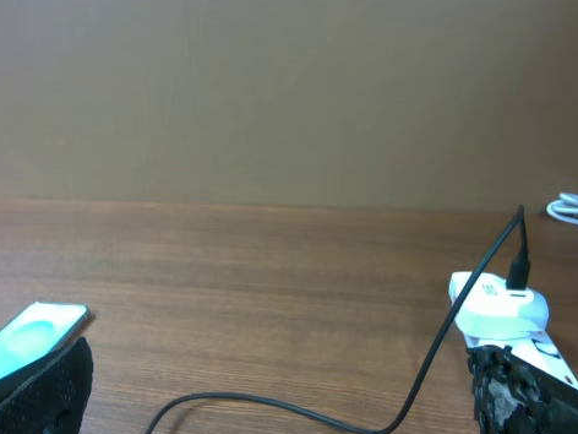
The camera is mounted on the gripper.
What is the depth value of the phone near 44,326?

0.379 meters

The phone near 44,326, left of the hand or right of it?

Left

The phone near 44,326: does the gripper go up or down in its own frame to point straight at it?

Down

